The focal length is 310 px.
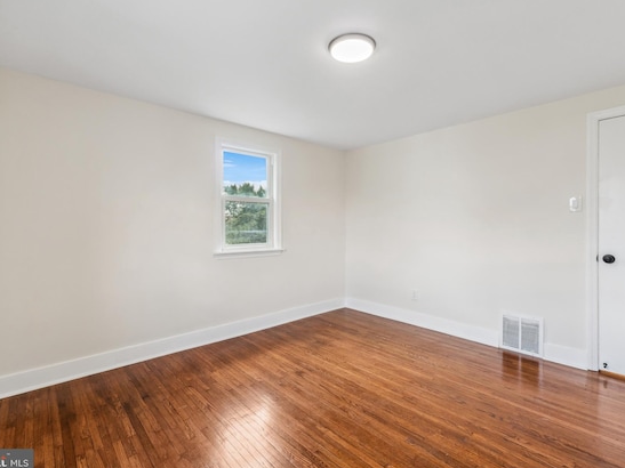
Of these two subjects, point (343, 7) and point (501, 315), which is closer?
point (343, 7)

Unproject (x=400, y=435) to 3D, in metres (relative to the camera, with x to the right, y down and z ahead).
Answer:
(0.53, 1.21, 1.86)

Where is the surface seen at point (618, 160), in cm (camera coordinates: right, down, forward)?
(256, -62, 252)

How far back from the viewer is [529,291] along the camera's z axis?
3.01 m

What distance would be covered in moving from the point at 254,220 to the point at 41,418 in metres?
2.49

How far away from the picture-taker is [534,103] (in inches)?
113

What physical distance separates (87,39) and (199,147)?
55.2 inches

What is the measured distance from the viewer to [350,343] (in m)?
3.37

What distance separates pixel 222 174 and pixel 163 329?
5.66 feet

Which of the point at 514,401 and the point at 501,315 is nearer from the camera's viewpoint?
the point at 514,401

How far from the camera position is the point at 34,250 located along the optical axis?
2.45 meters

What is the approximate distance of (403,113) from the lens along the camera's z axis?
3.16 meters

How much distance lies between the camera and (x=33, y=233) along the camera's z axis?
8.02 feet

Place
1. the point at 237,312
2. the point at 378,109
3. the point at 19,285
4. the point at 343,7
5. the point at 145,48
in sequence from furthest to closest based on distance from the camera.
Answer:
the point at 237,312 > the point at 378,109 > the point at 19,285 > the point at 145,48 > the point at 343,7

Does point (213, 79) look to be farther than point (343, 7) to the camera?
Yes

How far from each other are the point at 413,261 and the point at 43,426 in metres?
3.69

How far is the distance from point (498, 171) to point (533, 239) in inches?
30.0

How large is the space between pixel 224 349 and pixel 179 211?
1.49 m

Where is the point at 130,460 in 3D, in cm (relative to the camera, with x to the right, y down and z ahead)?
(-98, 122, 171)

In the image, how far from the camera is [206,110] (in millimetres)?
3117

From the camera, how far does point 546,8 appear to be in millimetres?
1605

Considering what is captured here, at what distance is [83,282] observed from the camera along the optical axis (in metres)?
2.66

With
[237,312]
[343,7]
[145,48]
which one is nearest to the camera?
[343,7]
